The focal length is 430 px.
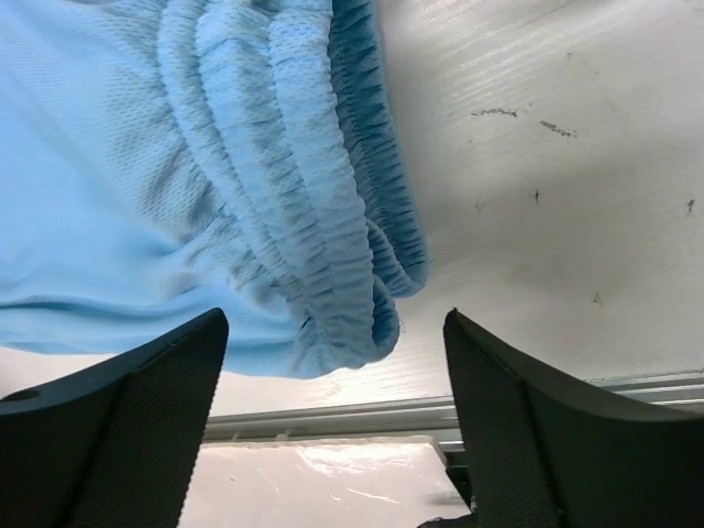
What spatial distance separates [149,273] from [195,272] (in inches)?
1.51

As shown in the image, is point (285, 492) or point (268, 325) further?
point (285, 492)

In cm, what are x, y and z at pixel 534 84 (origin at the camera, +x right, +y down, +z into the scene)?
(6.1, -6.3, 14.4)

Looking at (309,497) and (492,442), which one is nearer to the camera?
(492,442)

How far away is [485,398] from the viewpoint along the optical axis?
0.10 meters

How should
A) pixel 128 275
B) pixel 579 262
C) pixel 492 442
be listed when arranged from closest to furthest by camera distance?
pixel 492 442, pixel 579 262, pixel 128 275

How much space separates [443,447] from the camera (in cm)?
27.5

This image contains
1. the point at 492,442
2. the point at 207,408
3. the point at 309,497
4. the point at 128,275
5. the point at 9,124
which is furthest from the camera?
the point at 309,497

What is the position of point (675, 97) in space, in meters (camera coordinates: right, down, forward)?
(0.102, -0.055, 0.135)

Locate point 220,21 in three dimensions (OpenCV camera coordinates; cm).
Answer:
(-4.1, -7.8, 13.3)

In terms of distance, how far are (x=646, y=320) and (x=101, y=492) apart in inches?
7.93

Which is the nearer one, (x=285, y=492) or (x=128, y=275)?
(x=128, y=275)

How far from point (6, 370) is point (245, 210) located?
16.94 inches

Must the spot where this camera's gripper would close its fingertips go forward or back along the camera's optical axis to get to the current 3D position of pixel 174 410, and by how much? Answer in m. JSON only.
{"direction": "back", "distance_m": 0.043}

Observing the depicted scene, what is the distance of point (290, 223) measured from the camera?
15.2 cm

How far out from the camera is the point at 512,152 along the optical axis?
159 millimetres

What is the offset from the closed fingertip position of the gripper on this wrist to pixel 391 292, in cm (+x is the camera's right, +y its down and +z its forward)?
(2.3, -0.8, 3.2)

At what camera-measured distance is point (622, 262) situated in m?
0.17

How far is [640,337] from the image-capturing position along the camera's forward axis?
0.19 meters

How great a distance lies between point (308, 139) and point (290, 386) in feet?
0.65

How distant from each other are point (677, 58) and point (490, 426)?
124 mm

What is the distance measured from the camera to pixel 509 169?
0.536 ft

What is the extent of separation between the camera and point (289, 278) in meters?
0.17

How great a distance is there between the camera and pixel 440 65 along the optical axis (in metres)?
0.15

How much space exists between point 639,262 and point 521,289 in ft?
0.15

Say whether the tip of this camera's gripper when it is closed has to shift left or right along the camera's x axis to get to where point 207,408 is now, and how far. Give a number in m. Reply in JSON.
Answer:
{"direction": "left", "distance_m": 0.038}

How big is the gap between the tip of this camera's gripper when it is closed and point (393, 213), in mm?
54
